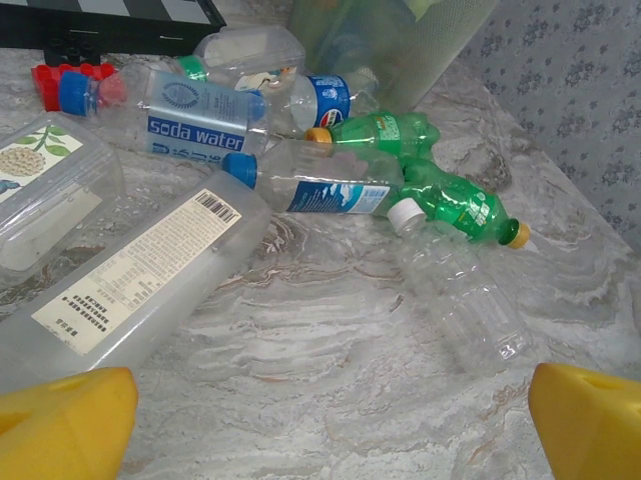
> Please determine how far apart the worktop at (331, 345) and the white-capped bottle at (461, 294) are.
0.114 metres.
> Along the viewing direction, how far away is the white-capped bottle at (461, 294)?
0.320 metres.
> What's the depth to the worktop at (331, 345)?
0.304 metres.
> Point (576, 363) closer than 0.5 metres to the lens?
Yes.
